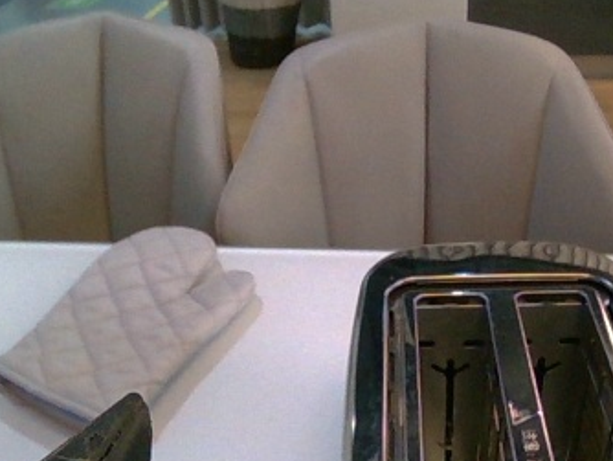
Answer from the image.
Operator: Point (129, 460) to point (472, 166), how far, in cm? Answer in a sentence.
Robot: Point (129, 460) and point (472, 166) sit about 85.3cm from each other.
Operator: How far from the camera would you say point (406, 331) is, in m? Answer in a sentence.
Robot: The camera is separated from point (406, 331) by 0.372m.
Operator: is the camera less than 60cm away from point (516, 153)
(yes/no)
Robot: No
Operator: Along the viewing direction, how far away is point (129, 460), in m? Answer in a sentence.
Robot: Looking through the camera, point (129, 460) is about 0.093m away.
